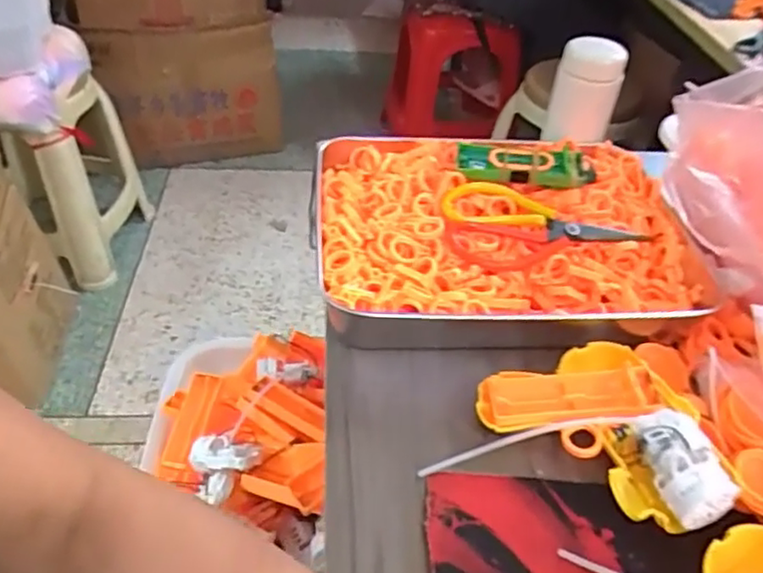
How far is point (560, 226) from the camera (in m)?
0.533
